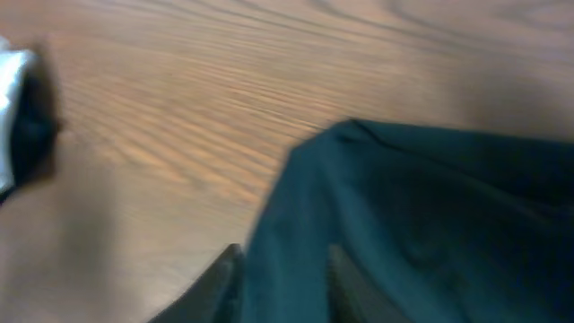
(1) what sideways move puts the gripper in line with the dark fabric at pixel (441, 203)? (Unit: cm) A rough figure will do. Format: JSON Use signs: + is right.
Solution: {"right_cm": 12}
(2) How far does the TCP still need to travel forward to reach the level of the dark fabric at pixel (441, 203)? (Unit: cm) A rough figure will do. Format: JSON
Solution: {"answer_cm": 12}
